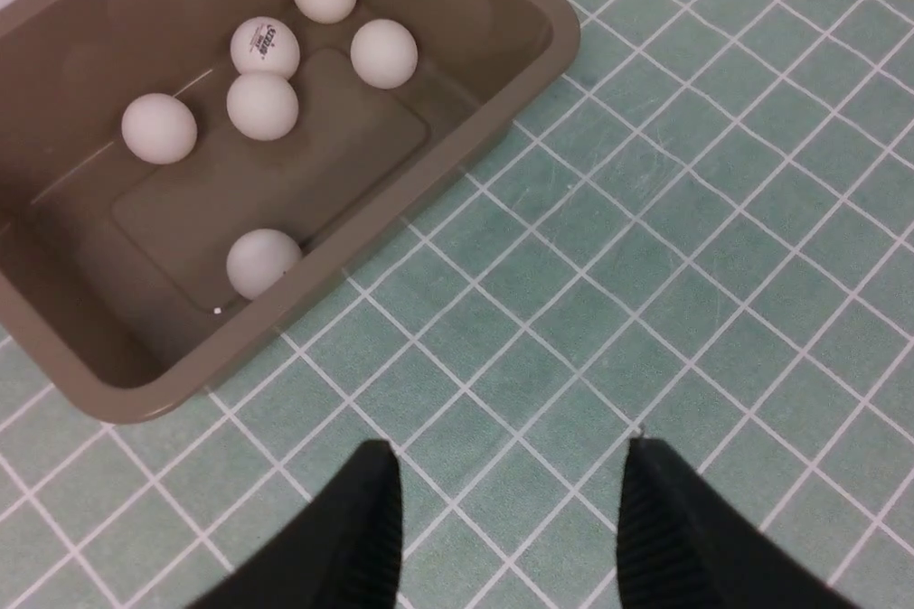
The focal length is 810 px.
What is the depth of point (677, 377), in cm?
43.5
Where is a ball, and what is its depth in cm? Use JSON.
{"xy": [160, 128], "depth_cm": 45.1}
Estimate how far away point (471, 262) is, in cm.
46.1
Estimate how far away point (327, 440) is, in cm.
41.9
